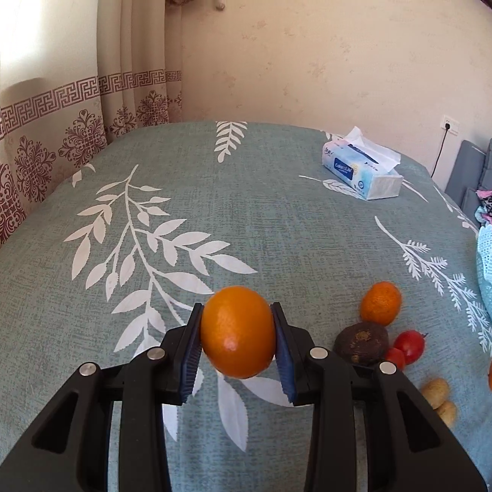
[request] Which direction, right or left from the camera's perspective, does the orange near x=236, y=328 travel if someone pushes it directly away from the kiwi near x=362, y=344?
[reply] Left.
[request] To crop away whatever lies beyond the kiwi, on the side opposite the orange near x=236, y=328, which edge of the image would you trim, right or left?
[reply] Right.
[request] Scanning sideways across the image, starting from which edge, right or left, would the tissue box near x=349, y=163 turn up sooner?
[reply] Right.
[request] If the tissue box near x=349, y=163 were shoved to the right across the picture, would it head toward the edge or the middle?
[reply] The edge.
